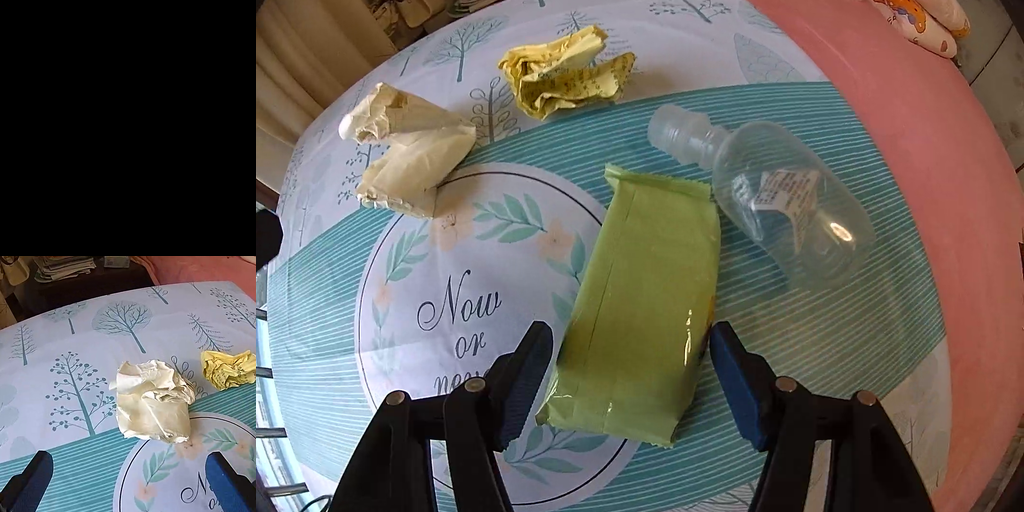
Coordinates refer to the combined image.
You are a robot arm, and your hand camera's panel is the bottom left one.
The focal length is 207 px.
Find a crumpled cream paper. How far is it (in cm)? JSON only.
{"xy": [154, 401], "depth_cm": 18.0}
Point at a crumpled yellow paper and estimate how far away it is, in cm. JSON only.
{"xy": [230, 369], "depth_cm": 21.4}
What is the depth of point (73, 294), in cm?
71.4
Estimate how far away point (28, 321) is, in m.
0.309
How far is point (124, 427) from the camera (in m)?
0.192
